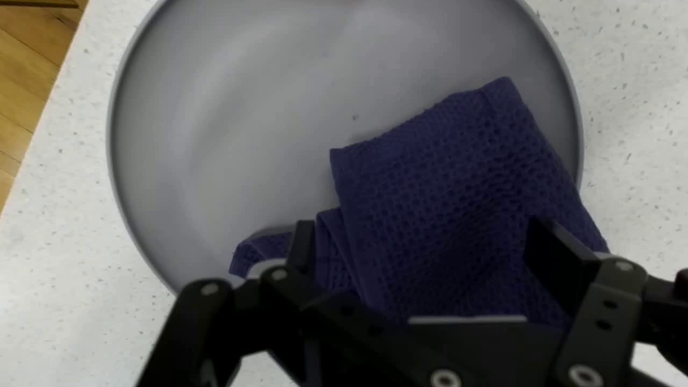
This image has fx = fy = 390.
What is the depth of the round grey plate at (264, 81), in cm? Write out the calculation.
Physical span ≈ 24.1 cm
Edge pixels: (110, 163), (550, 39)
Apparent span = √((550 − 110)² + (163 − 39)²) = 457 px
Depth = focal length × physical span / apparent span = 390 × 24.1 / 457 = 20.6 cm
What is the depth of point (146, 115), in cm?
21.8
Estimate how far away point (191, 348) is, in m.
0.083
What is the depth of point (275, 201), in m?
0.244
